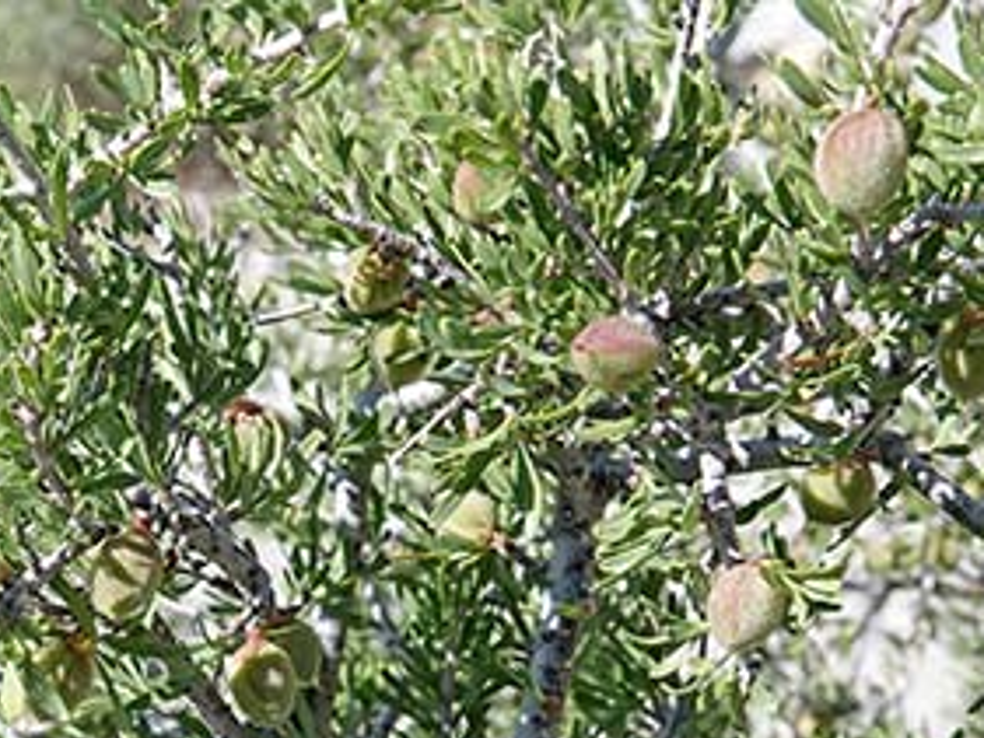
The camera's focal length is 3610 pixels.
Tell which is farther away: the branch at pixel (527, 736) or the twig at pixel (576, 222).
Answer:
The branch.
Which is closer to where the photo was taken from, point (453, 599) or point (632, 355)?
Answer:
Point (632, 355).
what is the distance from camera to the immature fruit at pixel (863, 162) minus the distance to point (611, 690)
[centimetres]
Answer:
Roughly -10.9 centimetres.
